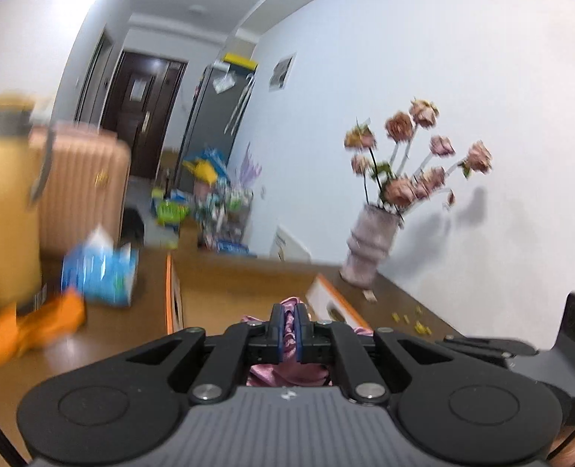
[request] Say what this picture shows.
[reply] A black gripper is in front of a cardboard box on a brown surface, with a vase of flowers and other items around it.
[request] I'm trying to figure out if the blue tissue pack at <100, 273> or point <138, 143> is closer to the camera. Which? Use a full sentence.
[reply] In the comparison between the blue tissue pack at <100, 273> and point <138, 143>, the closer to the camera is the blue tissue pack at <100, 273>.
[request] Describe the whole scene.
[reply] A black gripper reaches in from the bottom of the view, with something crumpled and pinkish between its jaws, and an open cardboard box stands just beyond it. A vase of dusty pink flowers is on the right, and a blue and white packet and an orange item are on the left. Pale walls and a door are in the background, and rows of bright light spots appear across the view.
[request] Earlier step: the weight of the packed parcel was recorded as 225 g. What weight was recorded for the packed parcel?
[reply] 225 g
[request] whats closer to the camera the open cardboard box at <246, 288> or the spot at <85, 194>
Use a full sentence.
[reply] Of the open cardboard box at <246, 288> and the spot at <85, 194>, the shallower in depth is the spot at <85, 194>.
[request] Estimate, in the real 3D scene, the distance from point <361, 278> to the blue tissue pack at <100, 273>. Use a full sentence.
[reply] The Euclidean distance from point <361, 278> to the blue tissue pack at <100, 273> measures 698 millimeters.
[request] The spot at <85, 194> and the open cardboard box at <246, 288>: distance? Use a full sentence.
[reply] The straight-line distance between the spot at <85, 194> and the open cardboard box at <246, 288> is 376 millimeters.
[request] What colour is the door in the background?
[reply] Dark brown
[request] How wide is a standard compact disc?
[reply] A standard compact disc is 12 centimetres across.
